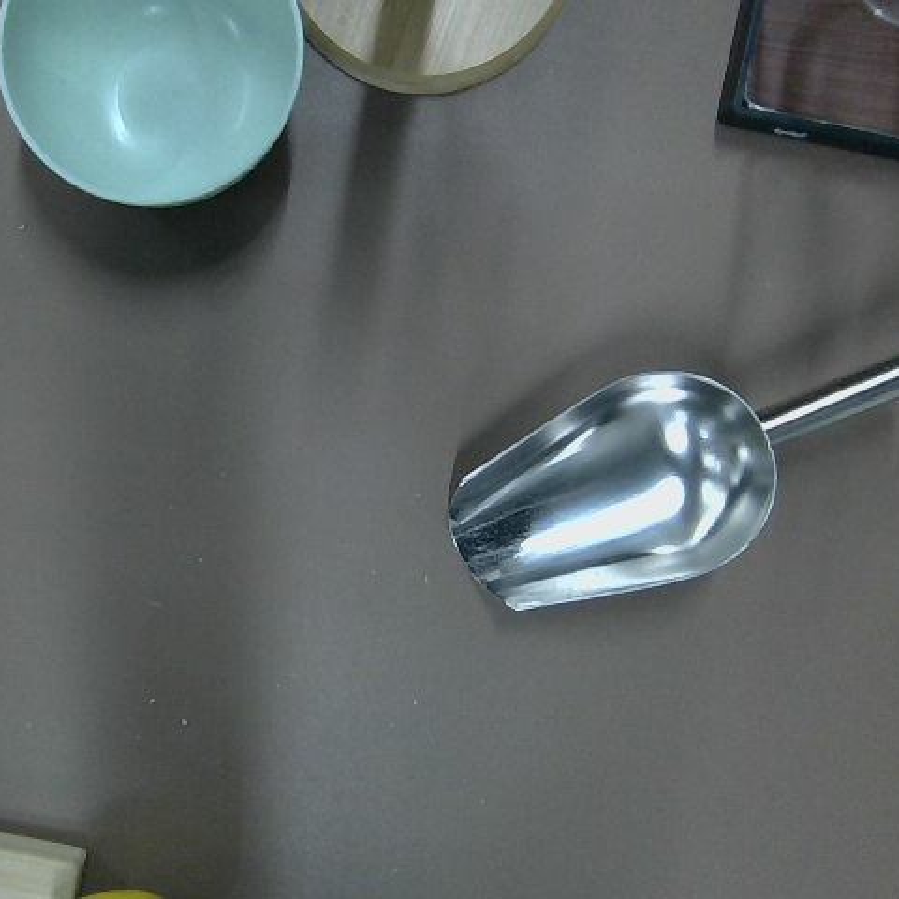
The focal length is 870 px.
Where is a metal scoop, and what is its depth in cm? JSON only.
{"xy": [645, 486], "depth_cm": 41.0}
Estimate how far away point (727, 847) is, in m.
0.44
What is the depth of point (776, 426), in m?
0.39
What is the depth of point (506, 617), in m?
0.44
